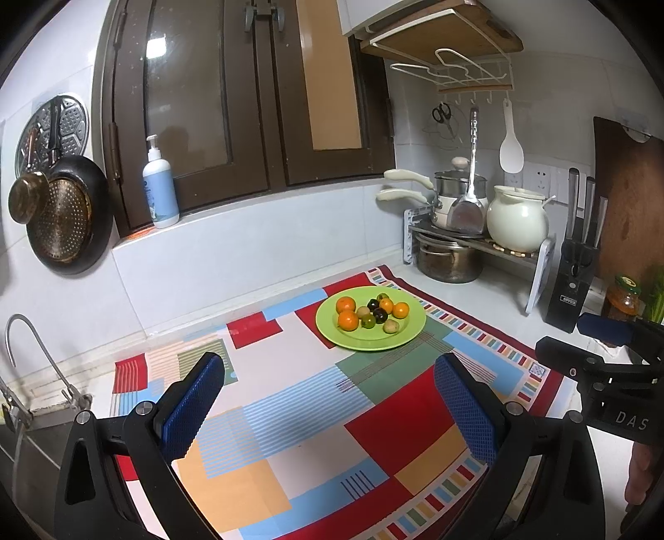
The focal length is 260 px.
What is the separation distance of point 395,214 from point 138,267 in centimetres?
65.4

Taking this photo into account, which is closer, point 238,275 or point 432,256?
point 238,275

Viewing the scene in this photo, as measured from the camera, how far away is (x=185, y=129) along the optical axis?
415mm

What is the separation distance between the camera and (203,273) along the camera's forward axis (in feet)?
1.571

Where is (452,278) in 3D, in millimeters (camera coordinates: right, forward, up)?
(318, 609, 9)

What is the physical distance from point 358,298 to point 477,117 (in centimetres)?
55.7

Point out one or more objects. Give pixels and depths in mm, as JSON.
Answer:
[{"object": "fruits", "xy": [371, 313], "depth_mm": 526}, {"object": "green plate", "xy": [409, 334], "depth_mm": 438}]

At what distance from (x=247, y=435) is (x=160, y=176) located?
0.461 m

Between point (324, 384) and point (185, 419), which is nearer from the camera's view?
point (185, 419)

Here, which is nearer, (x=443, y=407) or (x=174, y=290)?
(x=443, y=407)

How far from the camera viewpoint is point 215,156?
18.64 inches

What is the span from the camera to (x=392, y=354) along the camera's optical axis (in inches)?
16.52

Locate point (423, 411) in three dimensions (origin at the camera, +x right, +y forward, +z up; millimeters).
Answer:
(131, 305, -181)

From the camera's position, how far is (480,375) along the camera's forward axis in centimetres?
34.0

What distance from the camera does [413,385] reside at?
0.352m

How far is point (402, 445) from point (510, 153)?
63.6 centimetres

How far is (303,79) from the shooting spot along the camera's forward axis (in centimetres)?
48.2

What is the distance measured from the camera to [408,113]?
591 mm
